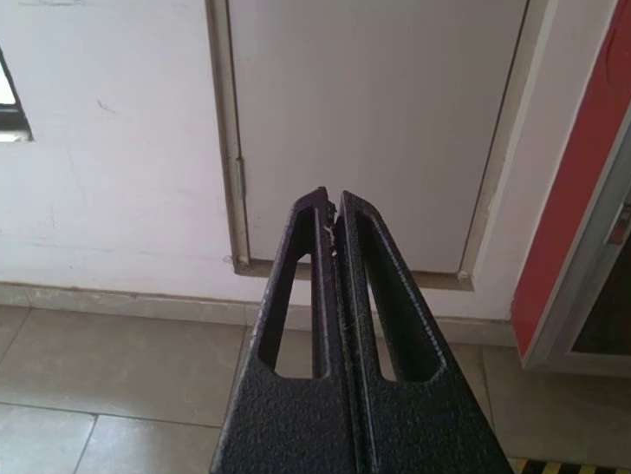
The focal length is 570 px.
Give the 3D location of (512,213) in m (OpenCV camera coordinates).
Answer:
(0.400, -0.049, 1.174)

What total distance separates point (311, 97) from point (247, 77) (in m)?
0.127

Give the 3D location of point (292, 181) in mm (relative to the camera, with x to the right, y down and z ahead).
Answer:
(-51, -120, 1203)

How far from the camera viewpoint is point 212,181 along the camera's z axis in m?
1.180

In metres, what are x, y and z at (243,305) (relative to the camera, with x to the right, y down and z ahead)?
(-0.183, 0.171, 1.419)

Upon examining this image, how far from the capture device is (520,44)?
985mm

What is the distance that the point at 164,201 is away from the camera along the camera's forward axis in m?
1.227

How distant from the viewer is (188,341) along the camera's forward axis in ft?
4.655

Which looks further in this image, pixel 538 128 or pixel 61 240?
pixel 61 240

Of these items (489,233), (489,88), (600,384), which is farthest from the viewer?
(600,384)

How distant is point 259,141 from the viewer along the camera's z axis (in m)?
1.147

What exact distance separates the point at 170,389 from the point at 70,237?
43.4 centimetres

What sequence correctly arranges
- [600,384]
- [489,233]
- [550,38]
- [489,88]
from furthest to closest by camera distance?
[600,384], [489,233], [489,88], [550,38]

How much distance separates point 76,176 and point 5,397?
563mm

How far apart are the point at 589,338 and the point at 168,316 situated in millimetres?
977

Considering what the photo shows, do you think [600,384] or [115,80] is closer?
[115,80]

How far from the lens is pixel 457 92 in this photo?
1048 millimetres

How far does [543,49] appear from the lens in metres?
0.953

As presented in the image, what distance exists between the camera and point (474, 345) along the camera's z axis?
142.7cm

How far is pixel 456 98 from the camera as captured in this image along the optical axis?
1.056 m

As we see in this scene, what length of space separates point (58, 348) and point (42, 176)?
1.503ft

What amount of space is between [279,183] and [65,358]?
2.315ft
